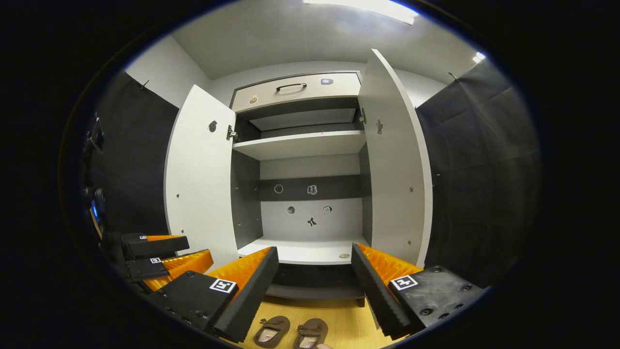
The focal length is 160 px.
Estimate the true distance between the spot at pixel (x=405, y=106) and the spot at pixel (x=241, y=91). Round it. Answer: ~27 inches
Is the spot at pixel (x=225, y=189) in front of the spot at pixel (x=405, y=106), as seen from the camera? Answer: No
What is the range offset of the spot at pixel (x=241, y=91) behind the spot at pixel (x=227, y=241)? Round it. Answer: ~5 inches
